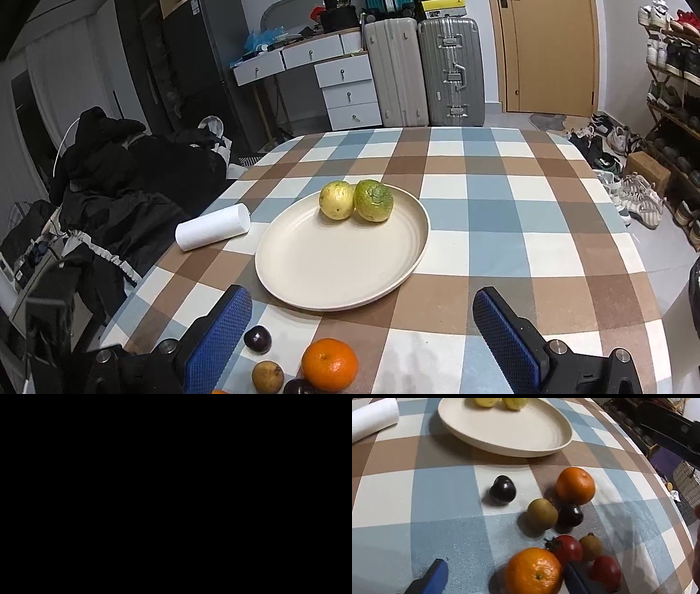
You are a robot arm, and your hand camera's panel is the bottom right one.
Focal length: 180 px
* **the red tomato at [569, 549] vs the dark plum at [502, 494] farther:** The dark plum.
